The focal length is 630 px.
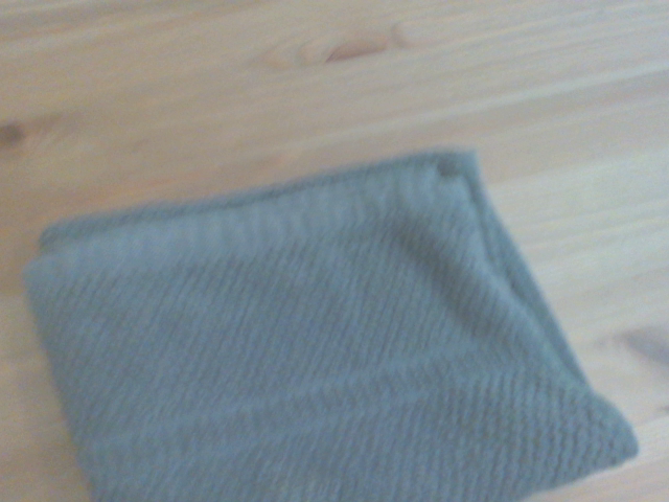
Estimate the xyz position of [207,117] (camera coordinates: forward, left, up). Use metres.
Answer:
(0.352, 0.069, 0.078)

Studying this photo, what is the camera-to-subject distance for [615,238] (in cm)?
35.6

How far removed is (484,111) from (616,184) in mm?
86

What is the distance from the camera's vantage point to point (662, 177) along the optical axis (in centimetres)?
37.0

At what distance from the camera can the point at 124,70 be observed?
0.354 m

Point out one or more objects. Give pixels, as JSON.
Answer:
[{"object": "towel", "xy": [314, 346]}]

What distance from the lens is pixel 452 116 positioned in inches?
14.45

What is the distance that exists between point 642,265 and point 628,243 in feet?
0.046

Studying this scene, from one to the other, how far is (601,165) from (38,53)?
323mm

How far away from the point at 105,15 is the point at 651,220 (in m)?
0.331

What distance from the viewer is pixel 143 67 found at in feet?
1.168

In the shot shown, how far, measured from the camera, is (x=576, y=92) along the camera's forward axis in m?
0.380

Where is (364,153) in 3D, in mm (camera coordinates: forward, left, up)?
(356, -18, 59)

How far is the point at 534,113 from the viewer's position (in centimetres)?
37.3

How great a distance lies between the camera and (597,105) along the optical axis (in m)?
0.379
